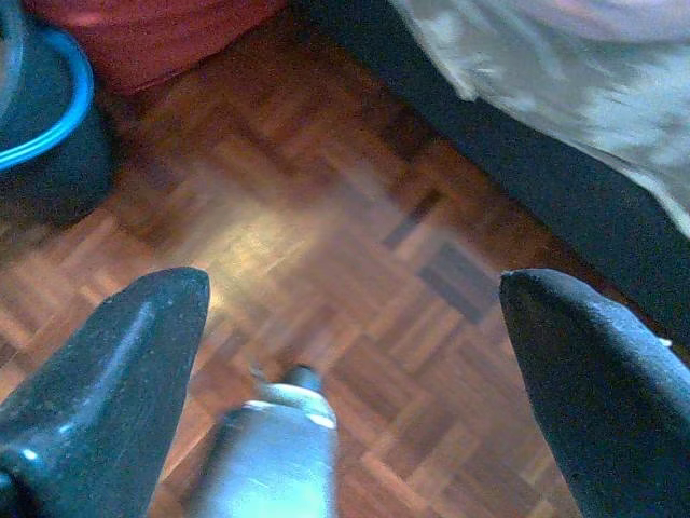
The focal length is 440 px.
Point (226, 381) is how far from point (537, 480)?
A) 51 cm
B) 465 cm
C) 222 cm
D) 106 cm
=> A) 51 cm
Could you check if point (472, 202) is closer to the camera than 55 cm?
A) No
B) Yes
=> A) No
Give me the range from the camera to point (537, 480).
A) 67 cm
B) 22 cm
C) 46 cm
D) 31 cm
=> A) 67 cm
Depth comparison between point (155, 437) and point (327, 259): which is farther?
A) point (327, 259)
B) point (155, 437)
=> A) point (327, 259)
